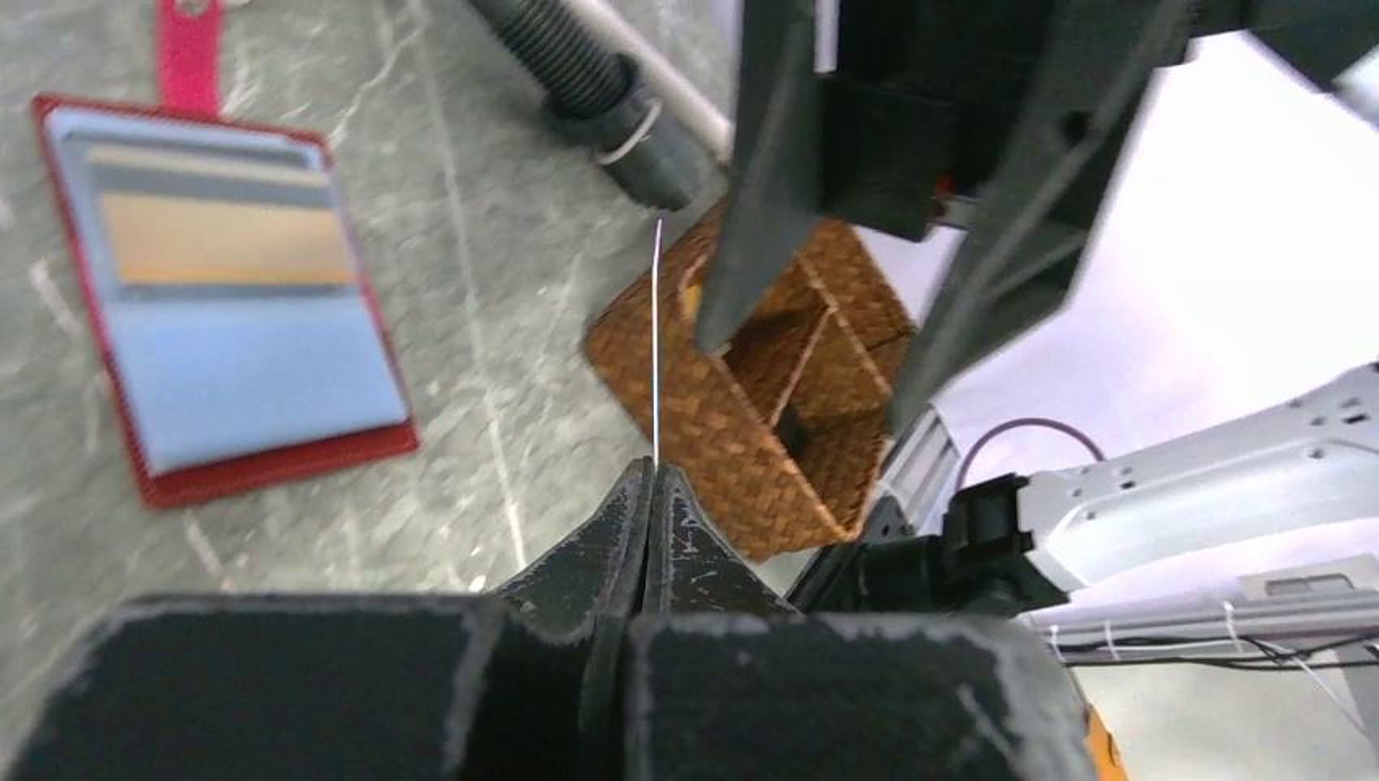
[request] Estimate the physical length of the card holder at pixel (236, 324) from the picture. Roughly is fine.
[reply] Approximately 16 centimeters.
